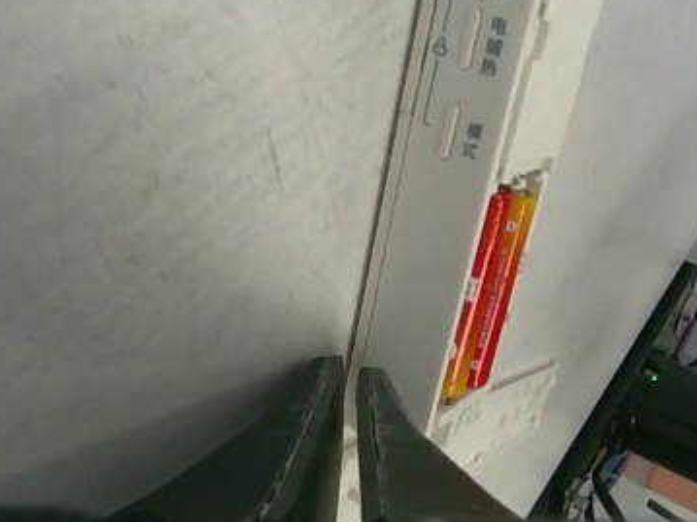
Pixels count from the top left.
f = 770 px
Seen from the camera, of pixel (659,28) and pixel (470,202) the further one is pixel (659,28).
Seen from the camera, of pixel (538,309) and pixel (414,14) the further one is pixel (538,309).
Seen from the camera, of pixel (152,293) and pixel (360,169) the further one is pixel (360,169).
In camera coordinates, pixel (286,309) has a depth of 13.3 cm.
A straight line from pixel (414,14) to pixel (538,309) would be 14.5 cm long.
Straight-line distance, pixel (360,169) to pixel (152,293): 4.7 cm.
Pixel (286,309) lies at a distance from pixel (659,28) of about 18.7 cm.
